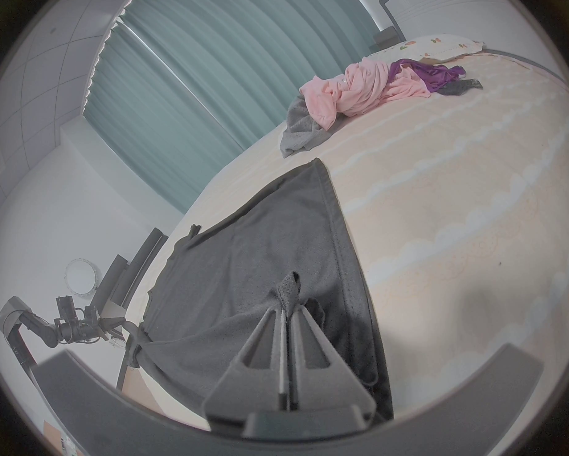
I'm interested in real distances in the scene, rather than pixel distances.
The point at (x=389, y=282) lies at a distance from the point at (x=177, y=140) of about 2.2 m.
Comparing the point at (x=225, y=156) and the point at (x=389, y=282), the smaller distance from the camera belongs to the point at (x=389, y=282).
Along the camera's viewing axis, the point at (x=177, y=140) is 1.5 m out.
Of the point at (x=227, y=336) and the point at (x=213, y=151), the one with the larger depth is the point at (x=213, y=151).
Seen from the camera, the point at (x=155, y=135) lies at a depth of 1.4 m.
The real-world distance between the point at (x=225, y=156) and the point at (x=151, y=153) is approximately 1.2 m.
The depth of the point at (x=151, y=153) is 1.6 m.
